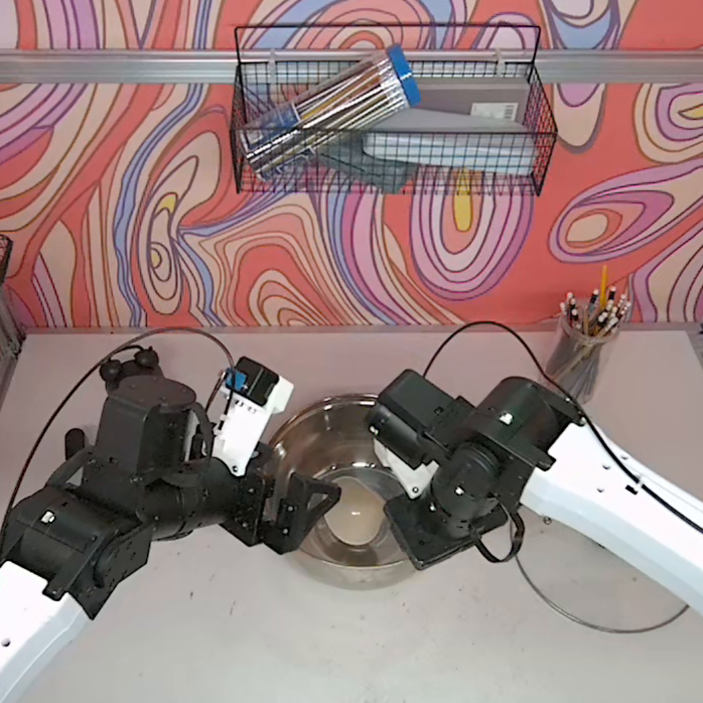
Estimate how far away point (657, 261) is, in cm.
117.9
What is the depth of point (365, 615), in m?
0.918
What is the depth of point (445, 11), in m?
0.891
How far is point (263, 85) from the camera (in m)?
0.905
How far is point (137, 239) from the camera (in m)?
1.133
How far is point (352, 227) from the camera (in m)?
1.118
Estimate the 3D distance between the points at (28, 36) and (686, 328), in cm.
108.6
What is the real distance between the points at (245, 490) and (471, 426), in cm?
20.0
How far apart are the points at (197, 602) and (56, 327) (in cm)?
58.6
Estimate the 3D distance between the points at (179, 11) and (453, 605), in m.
0.800
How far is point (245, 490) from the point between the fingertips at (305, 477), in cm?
10.4
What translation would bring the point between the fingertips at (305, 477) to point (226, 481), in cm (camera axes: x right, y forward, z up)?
-6.2, -9.6, 0.7
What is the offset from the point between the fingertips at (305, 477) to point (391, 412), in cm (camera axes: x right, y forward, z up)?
7.3, -10.3, 6.4
